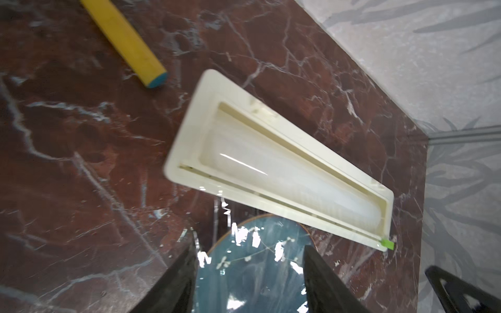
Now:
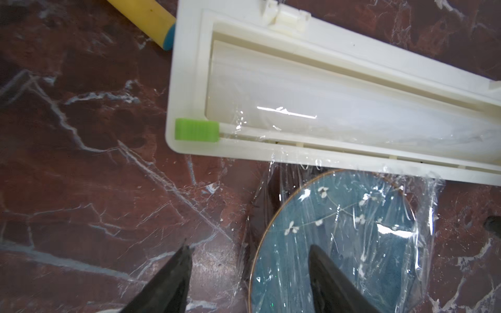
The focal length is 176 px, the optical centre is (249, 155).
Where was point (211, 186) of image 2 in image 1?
[159, 211]
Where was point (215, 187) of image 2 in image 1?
[163, 213]
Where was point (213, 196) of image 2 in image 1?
[159, 221]
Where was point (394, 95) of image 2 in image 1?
[310, 168]
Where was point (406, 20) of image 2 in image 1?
[330, 115]
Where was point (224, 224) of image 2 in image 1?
[162, 250]
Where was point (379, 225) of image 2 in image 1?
[294, 264]
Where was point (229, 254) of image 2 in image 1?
hidden
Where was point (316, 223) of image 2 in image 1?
[245, 259]
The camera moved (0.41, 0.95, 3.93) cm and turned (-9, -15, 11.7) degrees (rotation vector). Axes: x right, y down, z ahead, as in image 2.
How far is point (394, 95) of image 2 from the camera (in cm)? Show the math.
Match in image 1: (310, 168)
Lens distortion: small
Without the rotation = (310, 168) rotated by (9, 15, -11.7) degrees = (367, 120)
Parallax in x = 367 − 394 = -27 px
Pixels from centre = 367 − 249 = 118 px
Depth = (focal length × move right − pixels from centre × move ahead) / parallax = (176 × 0.41 − 118 × 3.93) / (-27) = (72.16 − 463.74) / (-27) = -391.58 / (-27) = 14.5 cm
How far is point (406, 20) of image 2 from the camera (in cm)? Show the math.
Match in image 1: (330, 115)
Lens distortion: small, but non-square pixels can throw off triangulation
Estimated depth ≈ 23.3 cm
